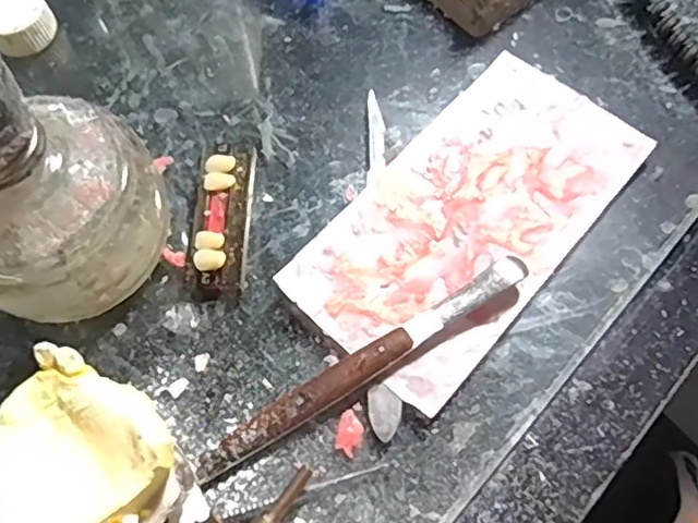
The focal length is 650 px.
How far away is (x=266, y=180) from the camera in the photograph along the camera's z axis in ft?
0.860

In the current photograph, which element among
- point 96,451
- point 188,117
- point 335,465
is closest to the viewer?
point 96,451

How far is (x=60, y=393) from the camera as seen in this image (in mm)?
201

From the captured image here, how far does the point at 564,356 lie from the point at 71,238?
17.3 centimetres

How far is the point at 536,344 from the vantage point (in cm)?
23.6

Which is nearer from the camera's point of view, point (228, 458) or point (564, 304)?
point (228, 458)

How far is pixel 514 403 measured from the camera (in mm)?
228

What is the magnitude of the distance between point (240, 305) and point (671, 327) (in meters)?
0.160

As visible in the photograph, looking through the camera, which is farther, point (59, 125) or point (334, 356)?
point (334, 356)

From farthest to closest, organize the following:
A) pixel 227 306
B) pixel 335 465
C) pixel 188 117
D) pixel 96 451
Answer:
1. pixel 188 117
2. pixel 227 306
3. pixel 335 465
4. pixel 96 451

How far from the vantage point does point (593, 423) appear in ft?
0.749

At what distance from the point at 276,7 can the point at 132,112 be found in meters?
0.083

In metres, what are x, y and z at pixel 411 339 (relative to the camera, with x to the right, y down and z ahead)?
(0.022, 0.027, 0.227)

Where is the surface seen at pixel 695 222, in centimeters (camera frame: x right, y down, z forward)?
(13.7, -1.5, 25.6)

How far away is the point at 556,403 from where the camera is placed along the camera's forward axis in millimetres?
231

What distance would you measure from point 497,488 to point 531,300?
6.8 cm

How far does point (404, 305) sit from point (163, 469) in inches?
3.91

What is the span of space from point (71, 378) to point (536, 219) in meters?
0.174

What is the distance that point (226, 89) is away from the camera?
0.917 feet

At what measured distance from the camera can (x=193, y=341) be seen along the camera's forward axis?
23.6 centimetres

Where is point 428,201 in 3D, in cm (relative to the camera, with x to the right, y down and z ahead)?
(3.1, -2.4, 25.3)

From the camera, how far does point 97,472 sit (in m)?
0.193

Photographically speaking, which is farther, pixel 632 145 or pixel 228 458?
pixel 632 145
